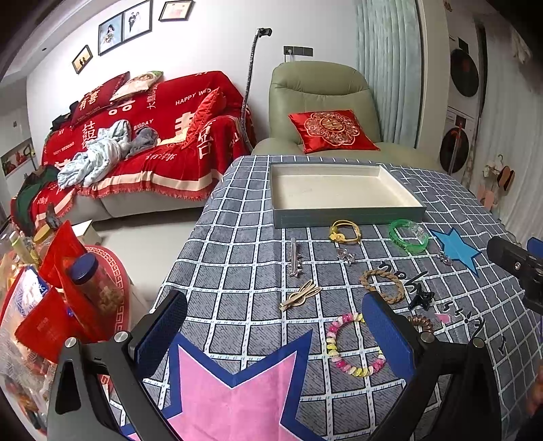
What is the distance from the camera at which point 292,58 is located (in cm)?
133.9

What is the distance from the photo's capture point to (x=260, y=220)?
356 mm

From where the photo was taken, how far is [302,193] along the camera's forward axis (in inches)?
16.22

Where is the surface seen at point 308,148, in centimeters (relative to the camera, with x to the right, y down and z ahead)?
(17.6, -42.7, 99.6)

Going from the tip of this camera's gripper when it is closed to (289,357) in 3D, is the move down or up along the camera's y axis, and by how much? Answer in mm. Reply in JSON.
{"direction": "down", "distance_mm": 85}

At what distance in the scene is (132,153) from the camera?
1100 mm

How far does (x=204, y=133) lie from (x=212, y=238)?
0.780 metres

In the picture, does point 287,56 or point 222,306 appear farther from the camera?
point 287,56

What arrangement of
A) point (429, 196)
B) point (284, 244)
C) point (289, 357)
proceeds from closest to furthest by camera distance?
point (289, 357)
point (284, 244)
point (429, 196)

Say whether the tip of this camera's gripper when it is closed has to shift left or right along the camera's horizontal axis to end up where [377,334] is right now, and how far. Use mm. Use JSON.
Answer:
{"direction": "right", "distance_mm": 49}

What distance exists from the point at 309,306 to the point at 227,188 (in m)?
0.312

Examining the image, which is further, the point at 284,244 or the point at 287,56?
the point at 287,56

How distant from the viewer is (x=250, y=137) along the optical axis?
1.511 metres

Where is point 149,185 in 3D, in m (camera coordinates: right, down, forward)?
(-0.682, -0.256, 0.984)

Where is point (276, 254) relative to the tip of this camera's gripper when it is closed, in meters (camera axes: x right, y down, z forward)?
(0.004, -0.004, 0.156)

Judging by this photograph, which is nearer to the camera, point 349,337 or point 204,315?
point 349,337

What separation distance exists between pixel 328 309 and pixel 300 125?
1105mm

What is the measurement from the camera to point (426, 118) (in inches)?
38.27

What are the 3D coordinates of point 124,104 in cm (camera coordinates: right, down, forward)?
(-125.4, -107.3, 117.5)

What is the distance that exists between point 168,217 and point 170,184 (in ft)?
1.352

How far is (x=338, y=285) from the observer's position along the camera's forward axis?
0.790 feet

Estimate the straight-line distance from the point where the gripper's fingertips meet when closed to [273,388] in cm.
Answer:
10.8

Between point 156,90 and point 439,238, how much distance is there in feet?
6.298

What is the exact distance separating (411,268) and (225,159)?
0.925 m

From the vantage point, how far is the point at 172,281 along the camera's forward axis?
244 millimetres

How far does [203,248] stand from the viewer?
29.7 cm

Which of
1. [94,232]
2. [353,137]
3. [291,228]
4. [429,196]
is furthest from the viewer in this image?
[94,232]
